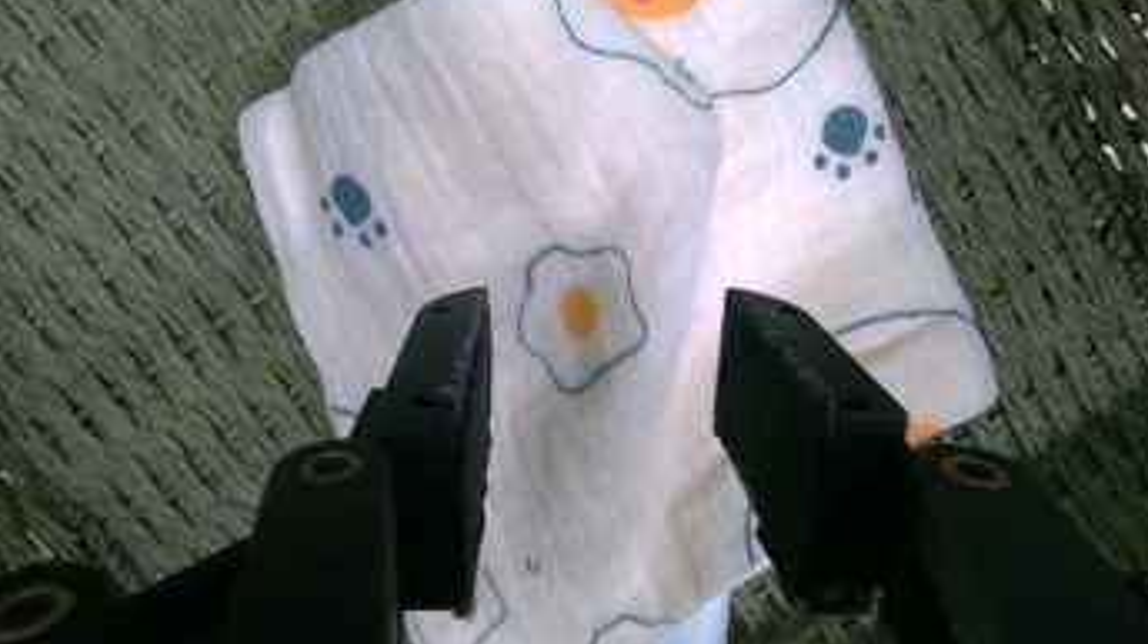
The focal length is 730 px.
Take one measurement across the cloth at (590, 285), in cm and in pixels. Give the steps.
Actual span ≈ 14.0 cm
Opposite edges: (324, 383), (906, 169)
Span in pixels = √((906 − 324)² + (383 − 169)²) = 620 px
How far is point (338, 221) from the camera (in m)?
0.158
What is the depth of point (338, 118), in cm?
15.4
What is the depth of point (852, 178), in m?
0.157
